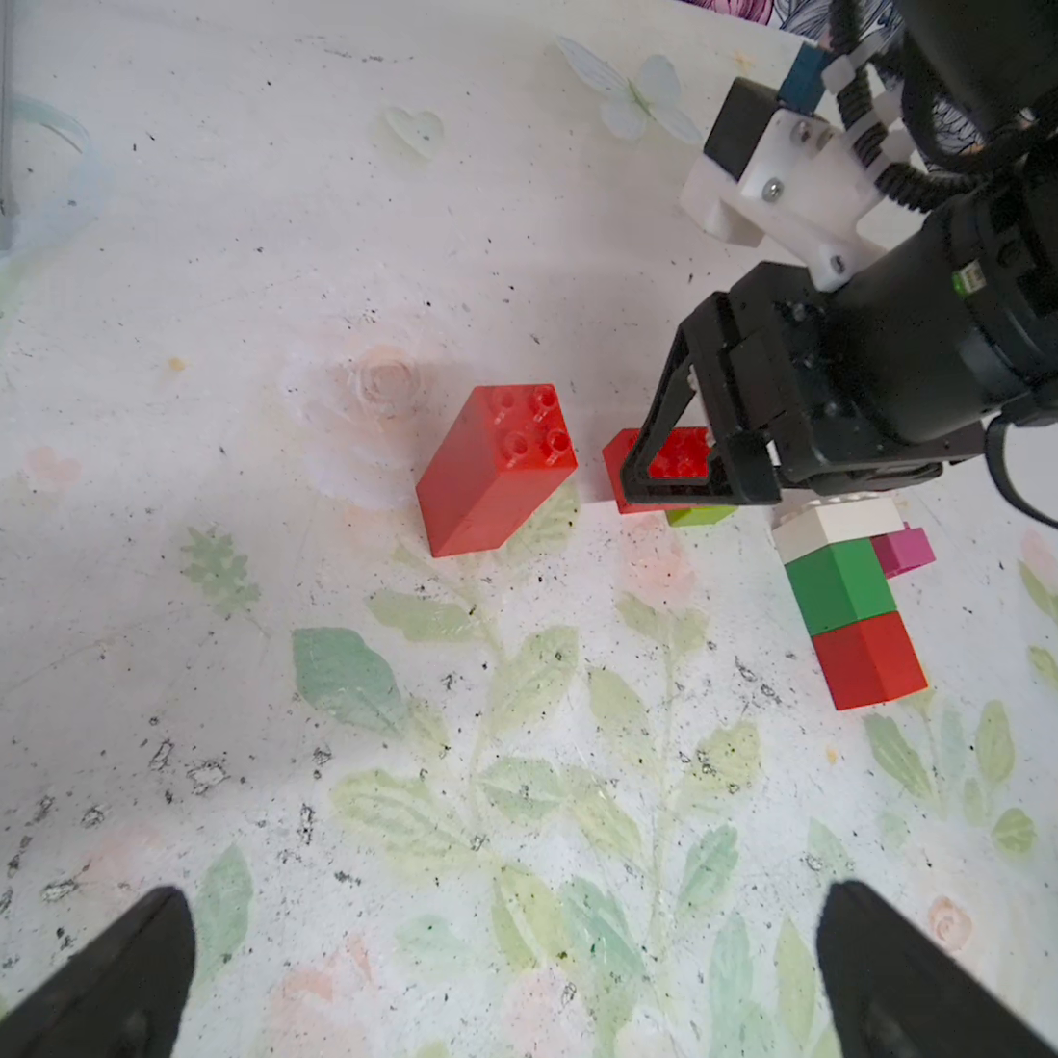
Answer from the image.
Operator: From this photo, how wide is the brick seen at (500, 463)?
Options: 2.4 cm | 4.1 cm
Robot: 4.1 cm
